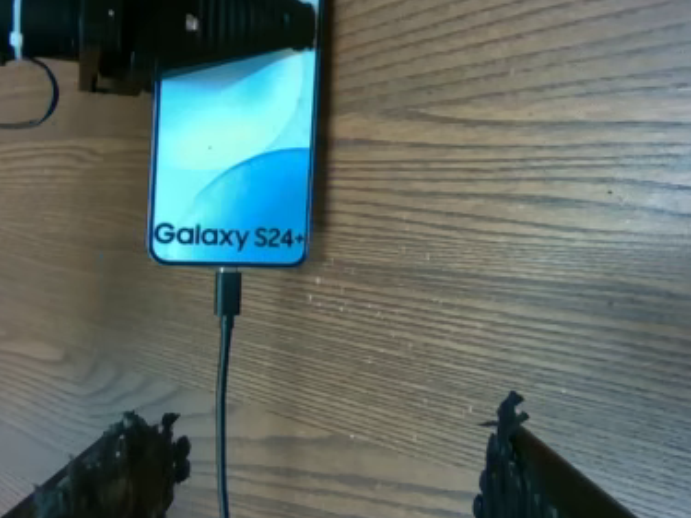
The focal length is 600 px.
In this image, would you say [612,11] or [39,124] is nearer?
[612,11]

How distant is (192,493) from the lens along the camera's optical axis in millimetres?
383

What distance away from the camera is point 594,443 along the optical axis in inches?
9.48

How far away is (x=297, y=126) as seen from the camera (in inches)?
10.98

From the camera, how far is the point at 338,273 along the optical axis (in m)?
0.306

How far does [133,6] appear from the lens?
222 mm

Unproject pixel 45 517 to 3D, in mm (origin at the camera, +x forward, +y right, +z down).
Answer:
(63, -31, 27)

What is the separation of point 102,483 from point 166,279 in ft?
1.067

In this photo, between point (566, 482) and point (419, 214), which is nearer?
point (566, 482)

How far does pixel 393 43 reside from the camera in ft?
0.911

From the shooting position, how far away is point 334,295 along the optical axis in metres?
0.308

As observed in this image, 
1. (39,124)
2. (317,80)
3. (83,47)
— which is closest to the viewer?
(83,47)

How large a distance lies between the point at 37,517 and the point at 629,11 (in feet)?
0.791

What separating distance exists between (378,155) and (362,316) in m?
0.079

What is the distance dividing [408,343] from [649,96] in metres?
0.145

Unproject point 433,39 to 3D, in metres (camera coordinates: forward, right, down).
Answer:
(0.266, 0.040, -0.099)

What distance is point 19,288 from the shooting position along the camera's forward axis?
0.493m

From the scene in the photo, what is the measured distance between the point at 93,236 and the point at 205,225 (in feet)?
0.649

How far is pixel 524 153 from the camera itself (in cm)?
24.7

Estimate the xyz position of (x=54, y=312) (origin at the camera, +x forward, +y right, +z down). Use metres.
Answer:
(0.464, -0.228, 0.042)

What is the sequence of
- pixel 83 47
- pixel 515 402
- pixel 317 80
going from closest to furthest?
pixel 83 47, pixel 515 402, pixel 317 80

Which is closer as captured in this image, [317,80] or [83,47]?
[83,47]

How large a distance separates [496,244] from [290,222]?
0.095 meters
